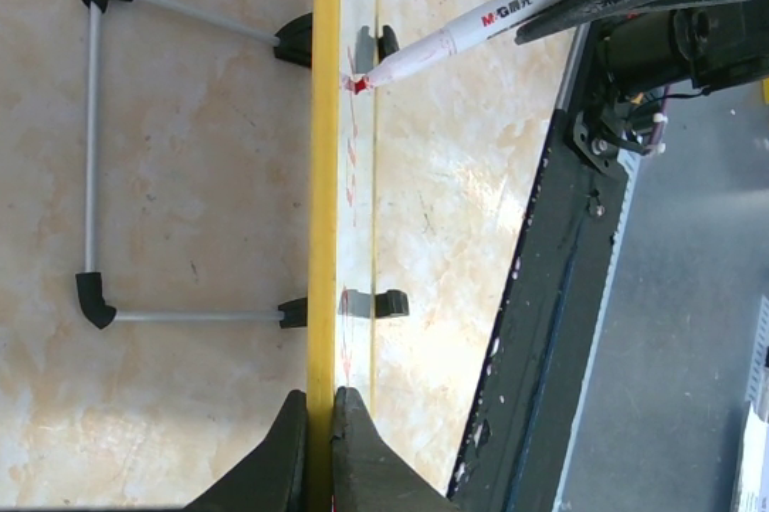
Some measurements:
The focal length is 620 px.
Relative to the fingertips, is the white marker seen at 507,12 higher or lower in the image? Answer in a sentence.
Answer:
In the image, the white marker seen at 507,12 appears higher than the fingertips.
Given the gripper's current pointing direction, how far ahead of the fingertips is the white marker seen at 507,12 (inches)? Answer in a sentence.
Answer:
The forward offset of the white marker seen at 507,12 from the gripper's fingertips along the gripper's pointing direction is 4.1 inches.
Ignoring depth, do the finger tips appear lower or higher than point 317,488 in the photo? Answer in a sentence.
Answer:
In the photo, the finger tips appear higher than point 317,488.
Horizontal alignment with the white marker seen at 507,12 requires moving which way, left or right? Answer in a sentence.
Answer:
From the hand's current position, the white marker seen at 507,12 is to the right.
